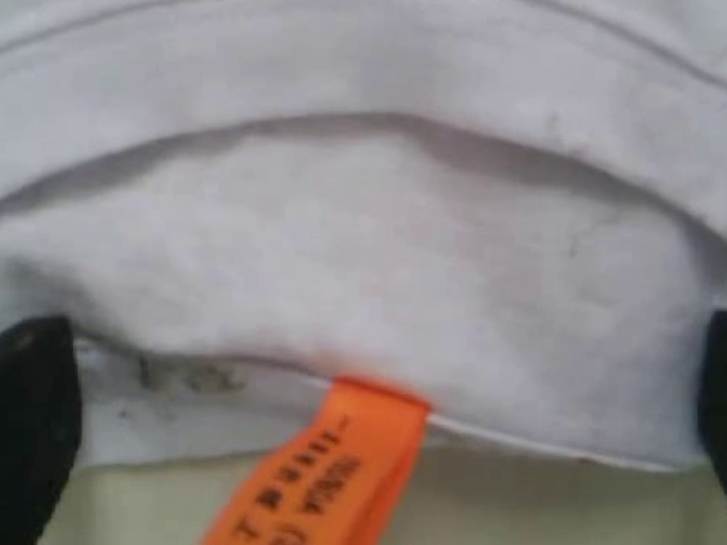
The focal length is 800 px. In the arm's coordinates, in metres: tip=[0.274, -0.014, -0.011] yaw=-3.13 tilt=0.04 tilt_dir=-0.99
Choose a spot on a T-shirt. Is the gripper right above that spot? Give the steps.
T-shirt: pixel (438, 101)
Spot straight below the gripper: (394, 371)
Gap right in the image ≈ 0.005 m
Gap up in the image ≈ 0.040 m
Image right, in the arm's axes = (cos(yaw), sin(yaw)) = (cos(-3.13), sin(-3.13)) = (-1.000, -0.012)
Image up, in the arm's axes = (-sin(yaw), cos(yaw)) = (0.012, -1.000)
Move = gap right × image right + gap up × image up = 0.005 × (-1.000, -0.012) + 0.040 × (0.012, -1.000) = (-0.005, -0.040) m
Target = tip + move = (0.274, -0.014) + (-0.005, -0.040) = (0.269, -0.054) m
Distance to move = √((-0.005)² + (-0.040)²) = 0.040 m
Lined up (within 0.02 m)? 0.040 ≥ 0.02, so no
